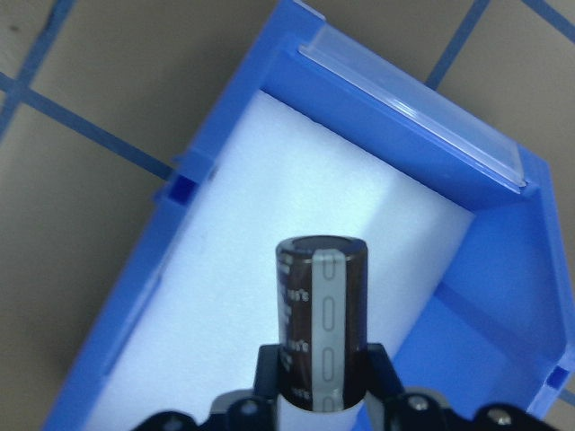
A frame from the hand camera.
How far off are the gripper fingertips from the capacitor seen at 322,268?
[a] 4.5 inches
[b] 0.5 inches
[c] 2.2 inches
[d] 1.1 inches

c

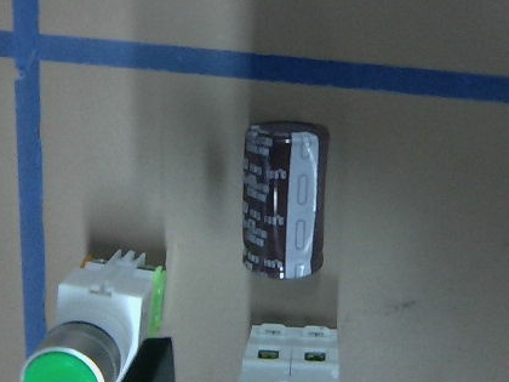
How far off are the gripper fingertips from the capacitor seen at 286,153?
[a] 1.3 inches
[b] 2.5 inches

b

